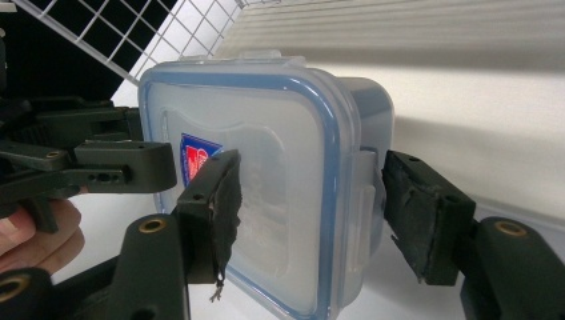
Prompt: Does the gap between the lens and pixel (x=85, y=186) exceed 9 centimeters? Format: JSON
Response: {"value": true}

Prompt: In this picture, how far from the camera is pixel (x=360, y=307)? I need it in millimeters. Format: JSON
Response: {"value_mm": 161}

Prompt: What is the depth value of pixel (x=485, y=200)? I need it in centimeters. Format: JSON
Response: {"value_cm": 14.3}

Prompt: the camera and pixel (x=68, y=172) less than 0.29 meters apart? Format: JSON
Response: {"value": true}

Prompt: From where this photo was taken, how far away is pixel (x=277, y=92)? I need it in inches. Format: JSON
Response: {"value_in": 3.2}

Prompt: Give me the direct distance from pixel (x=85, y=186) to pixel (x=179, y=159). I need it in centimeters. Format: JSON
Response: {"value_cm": 4.1}

